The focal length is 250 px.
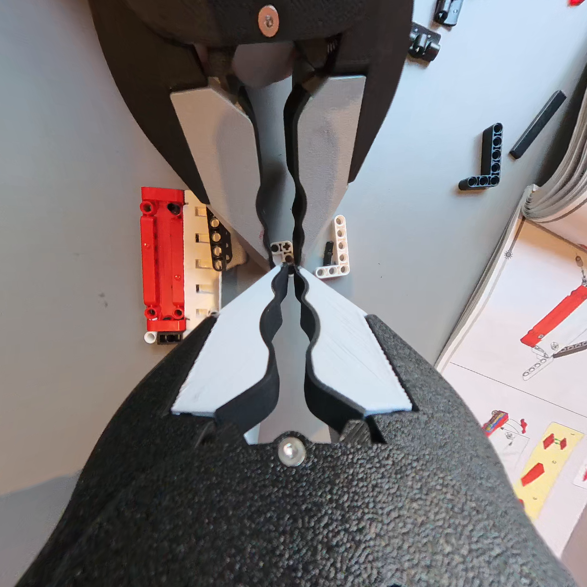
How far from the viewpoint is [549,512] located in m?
0.222

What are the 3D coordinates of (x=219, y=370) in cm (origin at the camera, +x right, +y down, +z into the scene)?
(-2.2, 2.3, 7.4)

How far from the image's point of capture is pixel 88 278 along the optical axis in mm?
158

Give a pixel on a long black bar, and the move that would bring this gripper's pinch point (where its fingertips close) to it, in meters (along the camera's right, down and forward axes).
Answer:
[538,123], offset (0.165, -0.100, 0.012)

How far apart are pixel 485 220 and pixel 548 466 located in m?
0.223

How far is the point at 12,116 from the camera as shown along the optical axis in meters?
0.140

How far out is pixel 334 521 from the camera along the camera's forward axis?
42mm

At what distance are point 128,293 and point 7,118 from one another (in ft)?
0.380

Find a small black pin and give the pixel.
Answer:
[289,260]

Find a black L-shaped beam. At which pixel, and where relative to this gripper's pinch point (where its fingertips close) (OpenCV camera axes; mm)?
(490, 159), offset (130, -74, 9)

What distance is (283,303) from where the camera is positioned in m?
0.173

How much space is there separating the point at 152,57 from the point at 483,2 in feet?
0.703

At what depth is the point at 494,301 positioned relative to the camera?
0.179m

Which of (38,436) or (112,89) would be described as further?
(38,436)

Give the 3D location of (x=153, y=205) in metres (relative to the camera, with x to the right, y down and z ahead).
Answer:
(-0.083, -0.052, 0.147)

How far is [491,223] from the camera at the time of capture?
7.00 inches

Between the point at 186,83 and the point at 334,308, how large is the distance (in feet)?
0.298

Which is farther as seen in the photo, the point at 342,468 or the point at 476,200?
the point at 476,200

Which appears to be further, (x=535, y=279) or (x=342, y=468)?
(x=535, y=279)

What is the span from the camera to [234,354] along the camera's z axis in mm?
79
